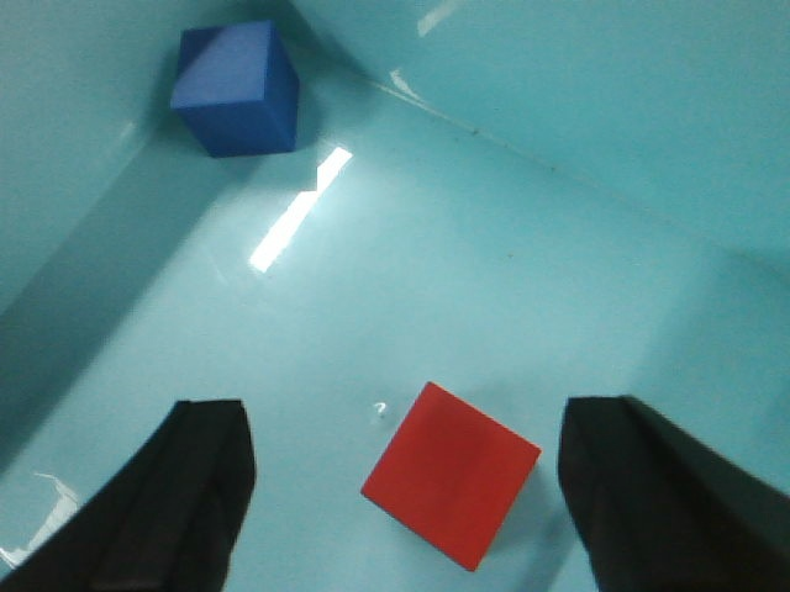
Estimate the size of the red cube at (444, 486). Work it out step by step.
Real span: about 3.5 cm
Opposite edges: (416, 532), (487, 416)
Span in pixels = sqrt((487 - 416)^2 + (532 - 416)^2) = 136 px
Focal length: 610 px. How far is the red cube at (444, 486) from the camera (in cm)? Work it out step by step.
Distance from the camera = focal length * real span / span in pixels = 610 * 3.5 / 136 = 15.7 cm
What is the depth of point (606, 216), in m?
0.220
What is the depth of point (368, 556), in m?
0.193
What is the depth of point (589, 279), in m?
0.212
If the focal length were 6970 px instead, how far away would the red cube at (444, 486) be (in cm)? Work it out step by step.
Distance from the camera = focal length * real span / span in pixels = 6970 * 3.5 / 136 = 179.4 cm
